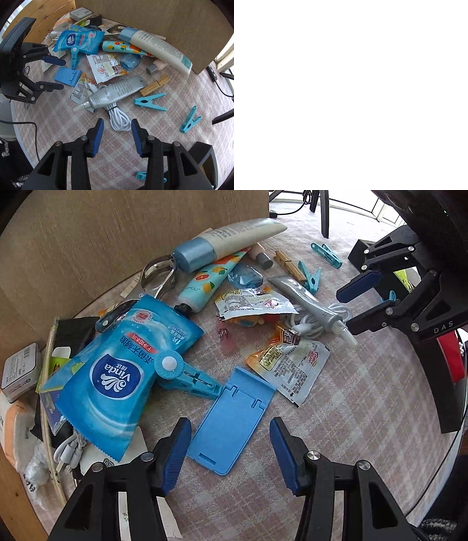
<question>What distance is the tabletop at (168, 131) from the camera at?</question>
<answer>Roughly 12.5 cm.</answer>
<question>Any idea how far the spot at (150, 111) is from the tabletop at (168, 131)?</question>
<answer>Roughly 4.9 cm.</answer>
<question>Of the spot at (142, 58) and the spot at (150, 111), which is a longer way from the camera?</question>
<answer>The spot at (142, 58).</answer>
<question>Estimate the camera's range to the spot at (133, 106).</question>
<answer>Roughly 14.3 cm.</answer>
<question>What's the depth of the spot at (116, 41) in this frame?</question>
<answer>Roughly 15.7 cm.</answer>
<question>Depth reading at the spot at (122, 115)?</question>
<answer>Roughly 13.6 cm.</answer>
